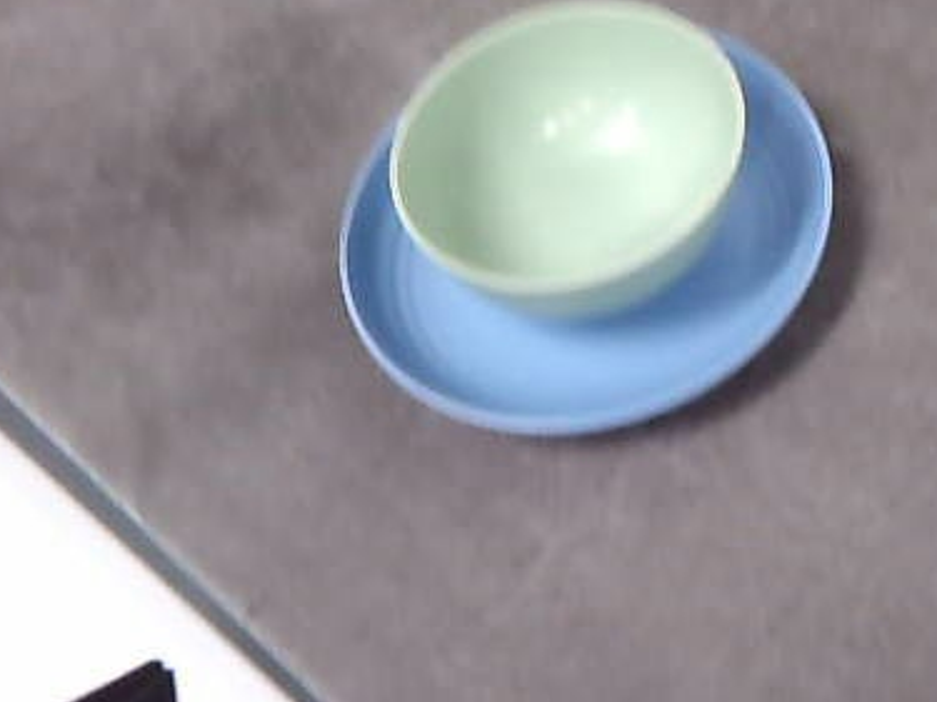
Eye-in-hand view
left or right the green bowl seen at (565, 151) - Left
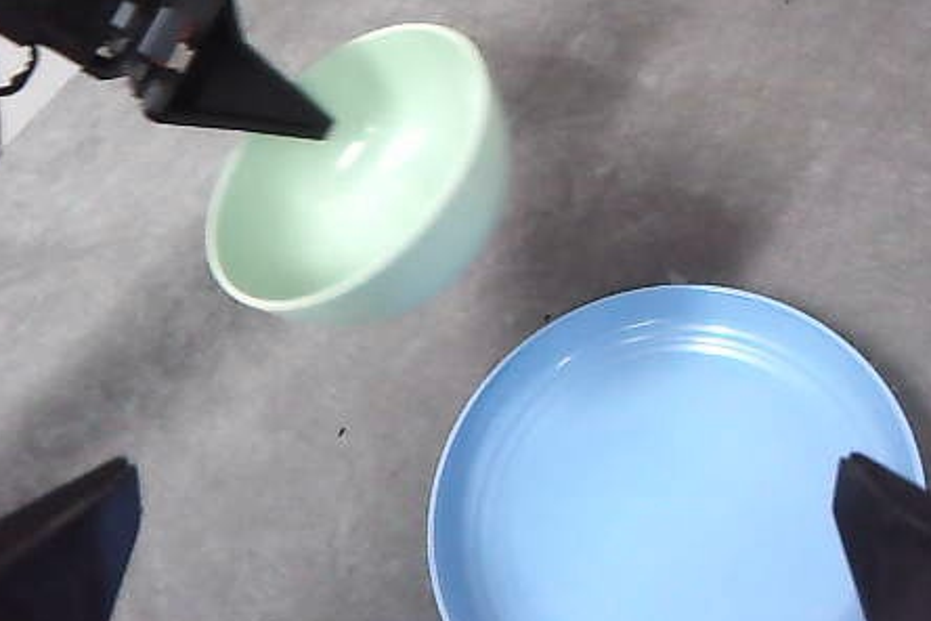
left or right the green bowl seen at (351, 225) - Left
